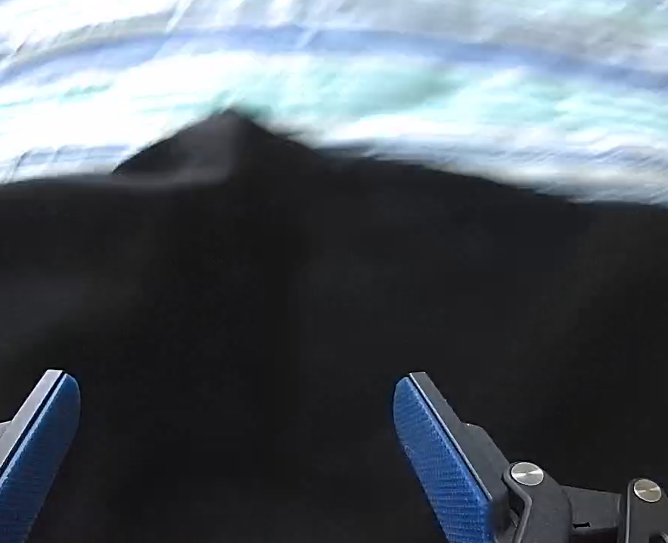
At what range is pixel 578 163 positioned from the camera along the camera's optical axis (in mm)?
290

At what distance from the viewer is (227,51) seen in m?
0.33

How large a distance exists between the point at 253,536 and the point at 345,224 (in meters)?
0.15

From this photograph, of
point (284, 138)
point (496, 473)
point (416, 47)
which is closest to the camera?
point (496, 473)

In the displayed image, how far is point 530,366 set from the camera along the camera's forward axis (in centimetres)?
20.1

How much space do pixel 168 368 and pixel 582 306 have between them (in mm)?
203

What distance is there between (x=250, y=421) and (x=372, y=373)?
55 mm

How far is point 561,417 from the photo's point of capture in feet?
0.62

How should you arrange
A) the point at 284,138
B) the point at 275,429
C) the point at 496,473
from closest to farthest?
the point at 496,473 < the point at 275,429 < the point at 284,138

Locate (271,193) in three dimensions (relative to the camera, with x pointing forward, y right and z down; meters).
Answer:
(0.232, -0.031, -0.039)

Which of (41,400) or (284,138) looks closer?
(41,400)

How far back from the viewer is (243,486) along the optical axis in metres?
0.17

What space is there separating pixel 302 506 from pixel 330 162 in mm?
173

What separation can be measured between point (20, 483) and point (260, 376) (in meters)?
0.12

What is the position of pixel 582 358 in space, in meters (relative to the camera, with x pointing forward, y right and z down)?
(0.204, 0.124, 0.043)

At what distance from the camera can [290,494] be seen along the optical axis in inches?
6.61

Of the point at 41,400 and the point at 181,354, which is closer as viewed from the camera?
the point at 41,400

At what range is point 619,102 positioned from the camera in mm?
348

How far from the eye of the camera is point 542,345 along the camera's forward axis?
206 mm

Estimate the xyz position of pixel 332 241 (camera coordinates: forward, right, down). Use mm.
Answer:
(225, -1, -14)

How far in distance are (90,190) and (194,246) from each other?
2.75 inches

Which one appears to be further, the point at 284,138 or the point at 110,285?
the point at 284,138

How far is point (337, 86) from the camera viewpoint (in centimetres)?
31.0
